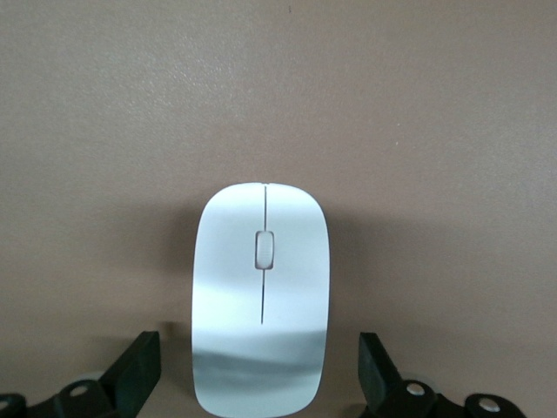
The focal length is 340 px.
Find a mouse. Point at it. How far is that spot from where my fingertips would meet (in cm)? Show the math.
Where the fingertips would meet: pixel (260, 340), depth ≈ 16.4 cm
Mouse: pixel (259, 292), depth ≈ 13.8 cm
Ahead = object depth - fingertip depth = 13.8 - 16.4 = -2.6 cm
Right of the fingertips ≈ 0.2 cm
Down from the fingertips ≈ -3.0 cm
Total distance = √(ahead² + right² + down²) = √((-2.6)² + 0.2² + (-3.0)²) = 4.0 cm
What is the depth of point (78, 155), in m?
0.15
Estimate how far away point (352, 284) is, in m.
0.17
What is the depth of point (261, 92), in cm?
15.0
